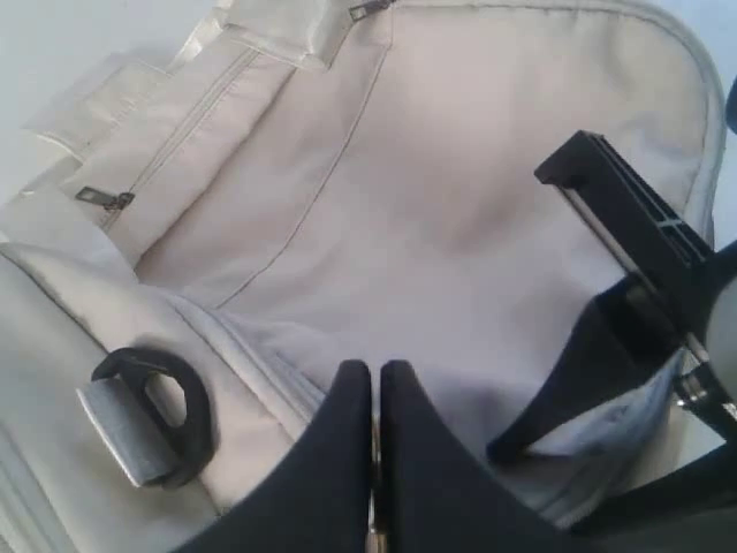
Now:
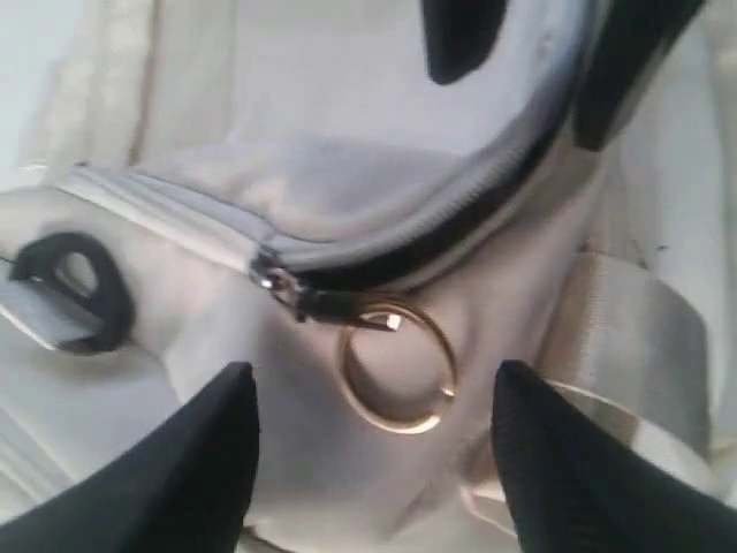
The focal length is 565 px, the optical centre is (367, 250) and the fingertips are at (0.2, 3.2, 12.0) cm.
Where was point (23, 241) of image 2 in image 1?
[119, 341]
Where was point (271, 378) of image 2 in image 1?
out of view
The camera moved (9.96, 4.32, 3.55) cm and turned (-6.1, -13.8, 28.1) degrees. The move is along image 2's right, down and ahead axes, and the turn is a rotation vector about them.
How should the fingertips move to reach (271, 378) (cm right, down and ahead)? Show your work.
In image 1: out of view, so can't triangulate
Estimated depth: about 15.5 cm
Right of the camera = (x - centre x) * depth / focal length = (271 - 367) * 15.5 / 565 = -2.6 cm
Down from the camera = (y - centre y) * depth / focal length = (378 - 250) * 15.5 / 565 = 3.5 cm
Offset = (right, down, depth) - fingertips = (-2.6, 3.5, 15.5) - (0.2, 3.2, 12.0) = (-2.8, 0.3, 3.5) cm
Would the fingertips close on that exact spot? no
